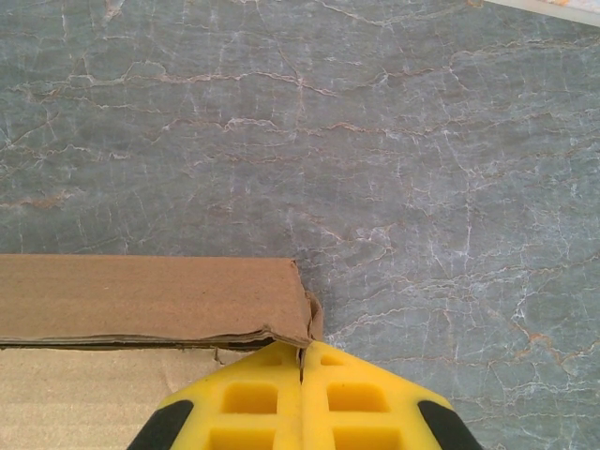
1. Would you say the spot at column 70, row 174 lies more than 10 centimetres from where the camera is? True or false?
true
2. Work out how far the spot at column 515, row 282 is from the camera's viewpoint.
27.8 centimetres
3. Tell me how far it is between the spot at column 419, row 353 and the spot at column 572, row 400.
11.8 centimetres
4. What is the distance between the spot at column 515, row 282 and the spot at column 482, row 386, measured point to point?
8.2 centimetres
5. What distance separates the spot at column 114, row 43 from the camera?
29.5 centimetres
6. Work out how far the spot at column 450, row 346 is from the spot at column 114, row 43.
35.6 centimetres
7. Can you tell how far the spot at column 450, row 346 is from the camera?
27.2 centimetres
